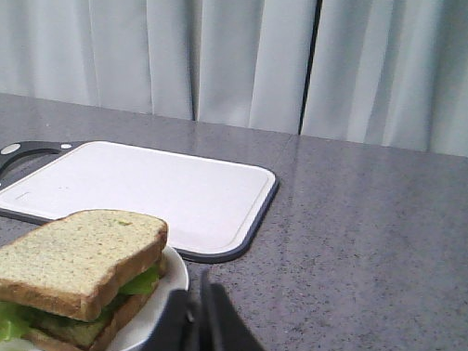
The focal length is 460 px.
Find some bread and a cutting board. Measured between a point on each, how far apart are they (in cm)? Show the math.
Bread: pixel (65, 268), depth ≈ 31.7 cm
Cutting board: pixel (212, 202), depth ≈ 54.2 cm
Offset in the image plane ≈ 12.1 cm
Depth offset = 54.2 - 31.7 = 22.5 cm
Distance = √(offset in the image plane² + depth offset²) = √(12.1² + 22.5²) = 25.5 cm
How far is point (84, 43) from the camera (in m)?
0.863
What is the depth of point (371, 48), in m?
0.707
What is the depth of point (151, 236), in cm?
36.4
